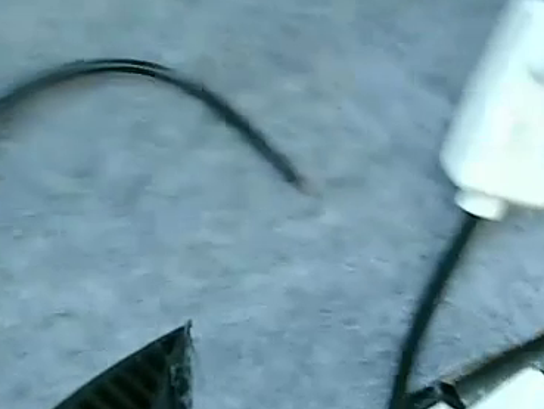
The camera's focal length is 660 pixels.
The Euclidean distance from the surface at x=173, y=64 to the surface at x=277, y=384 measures 4.4 inches.
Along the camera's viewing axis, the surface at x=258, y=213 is 8.0 inches out.
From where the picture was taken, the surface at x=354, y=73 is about 7.4 inches away.
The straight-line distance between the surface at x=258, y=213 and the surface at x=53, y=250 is 2.5 inches.
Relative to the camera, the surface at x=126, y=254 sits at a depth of 8.1 inches.
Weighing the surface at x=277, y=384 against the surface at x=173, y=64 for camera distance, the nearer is the surface at x=173, y=64.
